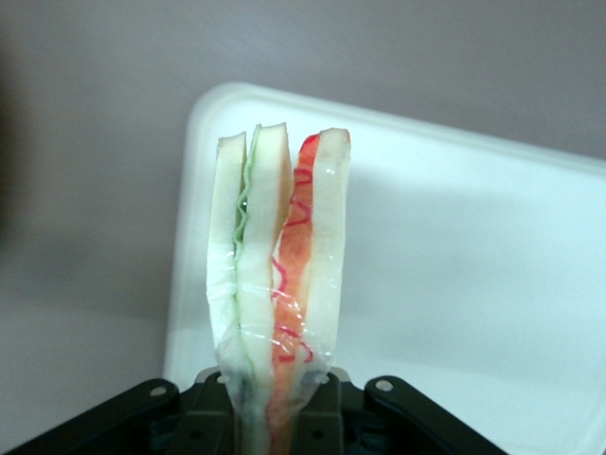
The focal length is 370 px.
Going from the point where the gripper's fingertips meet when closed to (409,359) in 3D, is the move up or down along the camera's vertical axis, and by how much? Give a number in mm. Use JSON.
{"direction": "down", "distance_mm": 52}

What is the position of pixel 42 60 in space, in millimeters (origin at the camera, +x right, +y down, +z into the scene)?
(-166, -109, 231)

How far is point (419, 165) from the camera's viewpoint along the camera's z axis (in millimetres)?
257

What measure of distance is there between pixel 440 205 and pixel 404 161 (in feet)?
0.139

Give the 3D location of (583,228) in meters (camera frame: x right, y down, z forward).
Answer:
(0.208, -0.003, 0.273)

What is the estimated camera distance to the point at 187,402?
108mm

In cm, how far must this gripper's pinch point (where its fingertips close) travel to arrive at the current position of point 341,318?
13.1

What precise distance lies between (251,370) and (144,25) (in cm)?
22.4

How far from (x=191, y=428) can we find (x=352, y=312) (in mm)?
209

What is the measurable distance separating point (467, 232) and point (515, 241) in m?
0.039

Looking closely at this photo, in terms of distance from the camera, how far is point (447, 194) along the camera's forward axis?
0.263 meters

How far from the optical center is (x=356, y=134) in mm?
249

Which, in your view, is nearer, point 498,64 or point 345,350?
point 498,64

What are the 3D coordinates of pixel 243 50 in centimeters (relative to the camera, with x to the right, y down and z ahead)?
(-3.9, -11.6, 23.4)

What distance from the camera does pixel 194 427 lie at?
8.9 cm

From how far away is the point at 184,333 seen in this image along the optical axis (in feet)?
0.950

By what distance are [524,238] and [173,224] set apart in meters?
0.260

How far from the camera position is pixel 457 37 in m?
0.234

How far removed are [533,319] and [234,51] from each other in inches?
11.86

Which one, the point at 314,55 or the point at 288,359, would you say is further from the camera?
the point at 314,55

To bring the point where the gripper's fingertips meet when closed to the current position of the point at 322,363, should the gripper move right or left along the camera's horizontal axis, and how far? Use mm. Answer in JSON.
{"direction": "right", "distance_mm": 17}

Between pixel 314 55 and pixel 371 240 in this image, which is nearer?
pixel 314 55

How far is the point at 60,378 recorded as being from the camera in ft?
0.988

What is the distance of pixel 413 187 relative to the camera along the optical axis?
10.27 inches

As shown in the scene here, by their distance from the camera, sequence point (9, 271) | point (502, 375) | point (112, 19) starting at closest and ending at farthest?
1. point (112, 19)
2. point (9, 271)
3. point (502, 375)

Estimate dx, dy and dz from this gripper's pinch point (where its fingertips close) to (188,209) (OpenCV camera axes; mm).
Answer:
(-71, -68, 99)

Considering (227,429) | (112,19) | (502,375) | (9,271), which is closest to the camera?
(227,429)
